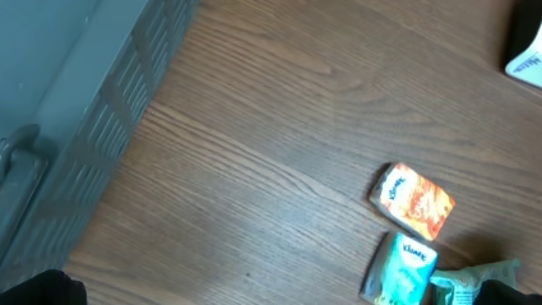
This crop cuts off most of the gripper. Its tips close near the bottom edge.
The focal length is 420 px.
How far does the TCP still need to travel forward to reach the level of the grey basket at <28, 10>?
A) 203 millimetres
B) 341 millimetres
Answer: B)
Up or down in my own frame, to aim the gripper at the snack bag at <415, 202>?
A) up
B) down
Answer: B)
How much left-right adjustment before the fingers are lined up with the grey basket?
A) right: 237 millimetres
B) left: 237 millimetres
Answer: B)
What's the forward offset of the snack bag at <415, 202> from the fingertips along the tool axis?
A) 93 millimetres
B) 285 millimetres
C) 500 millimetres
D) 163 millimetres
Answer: B)
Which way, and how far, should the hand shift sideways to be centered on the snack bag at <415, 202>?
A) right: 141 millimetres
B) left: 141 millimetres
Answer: A)
